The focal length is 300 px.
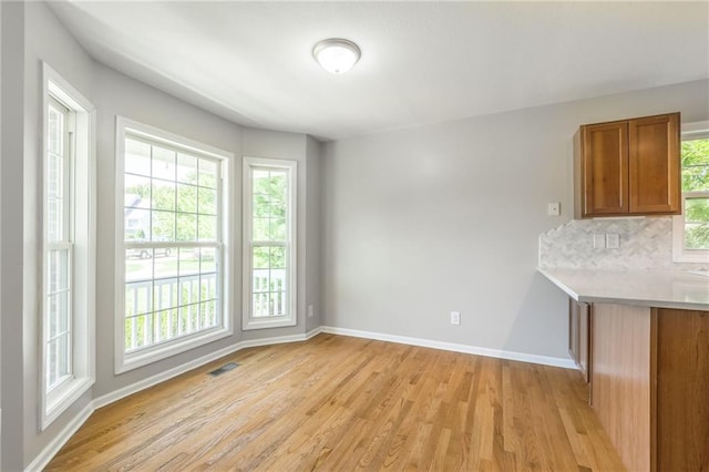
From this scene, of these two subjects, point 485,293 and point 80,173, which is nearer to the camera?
point 80,173

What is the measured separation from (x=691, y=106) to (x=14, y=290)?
15.3 feet

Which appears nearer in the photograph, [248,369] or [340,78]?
[340,78]

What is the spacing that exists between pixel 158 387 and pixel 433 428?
2173mm

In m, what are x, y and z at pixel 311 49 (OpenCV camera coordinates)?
(-0.28, -1.23, 2.00)

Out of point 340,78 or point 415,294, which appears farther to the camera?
point 415,294

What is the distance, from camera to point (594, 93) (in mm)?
2645

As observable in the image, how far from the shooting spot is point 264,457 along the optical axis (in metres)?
1.67

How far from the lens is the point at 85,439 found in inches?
71.6

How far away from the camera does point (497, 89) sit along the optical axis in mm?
2566

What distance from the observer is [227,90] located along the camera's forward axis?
2582 mm

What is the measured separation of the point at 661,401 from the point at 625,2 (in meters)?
2.01

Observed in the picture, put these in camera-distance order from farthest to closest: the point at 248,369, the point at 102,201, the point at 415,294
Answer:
1. the point at 415,294
2. the point at 248,369
3. the point at 102,201

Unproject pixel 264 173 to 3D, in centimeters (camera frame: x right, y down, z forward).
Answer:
(-106, -74, 356)

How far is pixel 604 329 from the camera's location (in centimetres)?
191

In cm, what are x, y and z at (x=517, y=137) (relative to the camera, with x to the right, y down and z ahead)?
(163, -98, 301)

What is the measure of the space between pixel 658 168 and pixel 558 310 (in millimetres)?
1383

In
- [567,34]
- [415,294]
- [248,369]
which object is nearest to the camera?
[567,34]

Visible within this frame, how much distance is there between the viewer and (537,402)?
2.21 metres

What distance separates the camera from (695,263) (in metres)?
2.40

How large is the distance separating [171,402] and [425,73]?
3.12 m

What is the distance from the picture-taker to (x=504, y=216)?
3.05 meters

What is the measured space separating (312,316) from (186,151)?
2312 mm
